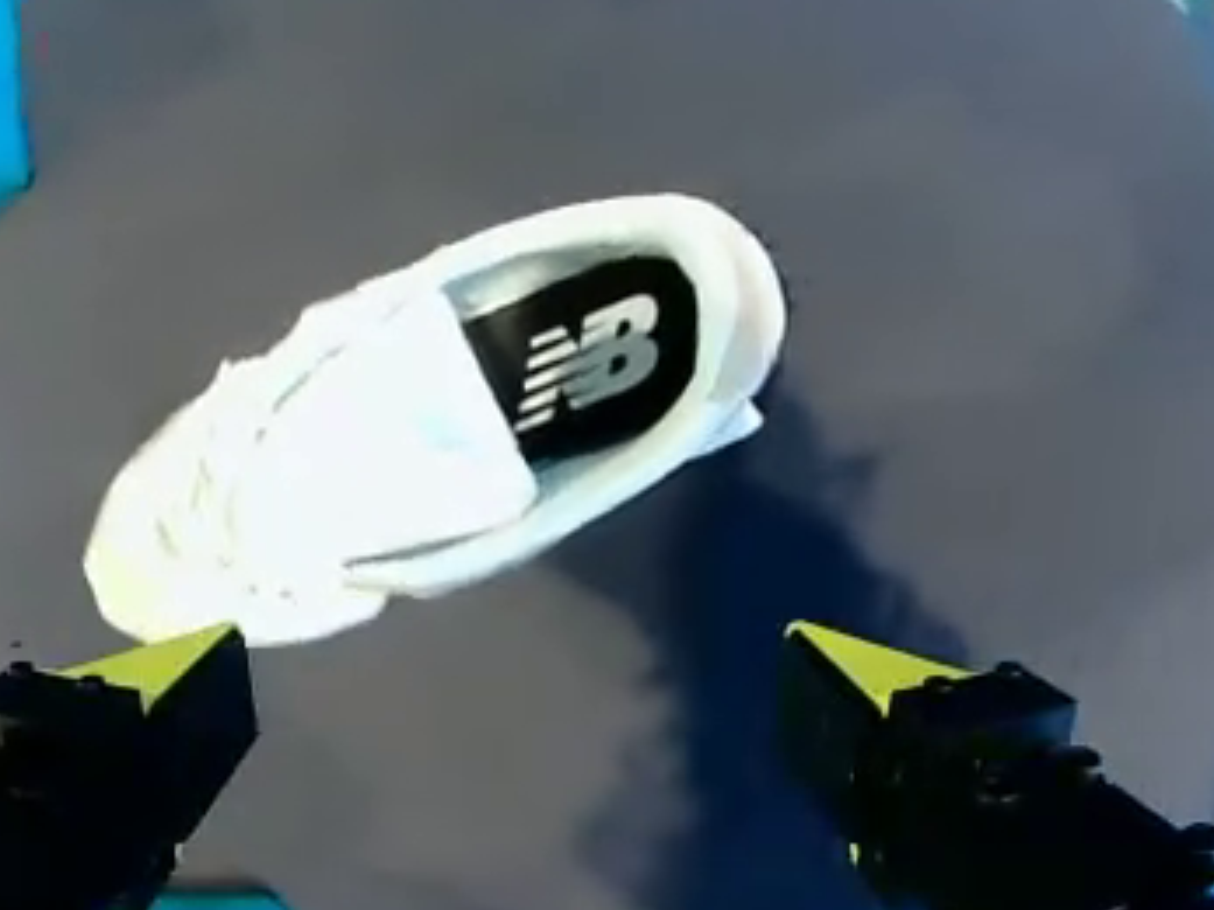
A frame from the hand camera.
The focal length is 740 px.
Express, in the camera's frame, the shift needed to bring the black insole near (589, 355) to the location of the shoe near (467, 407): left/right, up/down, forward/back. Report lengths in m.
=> left by 0.038 m, then down by 0.014 m, then back by 0.050 m
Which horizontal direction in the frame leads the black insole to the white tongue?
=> left
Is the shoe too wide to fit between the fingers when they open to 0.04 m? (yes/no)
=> yes
